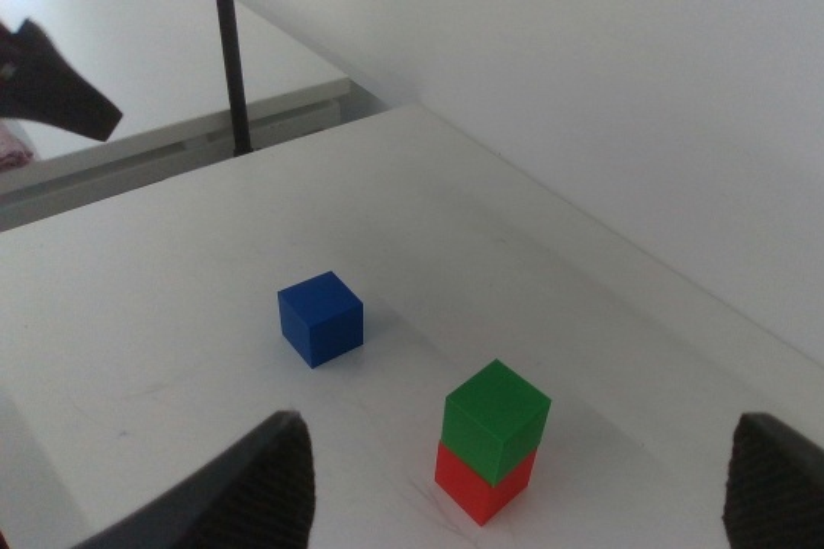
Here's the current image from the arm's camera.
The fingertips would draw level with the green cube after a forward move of 28.7 centimeters.
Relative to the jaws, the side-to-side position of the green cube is 0.3 centimeters to the left.
